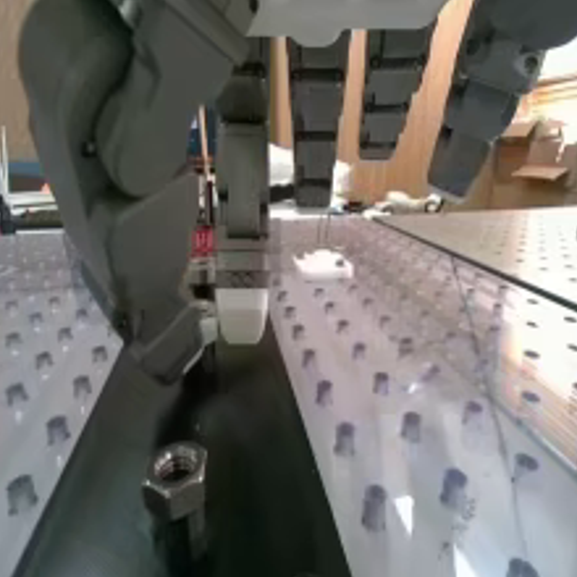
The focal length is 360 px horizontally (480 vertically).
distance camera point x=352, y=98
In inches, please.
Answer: 99.2 inches.
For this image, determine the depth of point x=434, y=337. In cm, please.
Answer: 18.1 centimetres.
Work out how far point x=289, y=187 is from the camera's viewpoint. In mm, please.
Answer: 1150 millimetres.
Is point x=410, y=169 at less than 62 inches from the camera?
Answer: Nope.
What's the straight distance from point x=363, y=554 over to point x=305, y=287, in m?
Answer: 0.172 metres.
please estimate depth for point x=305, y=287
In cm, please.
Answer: 25.0 centimetres.
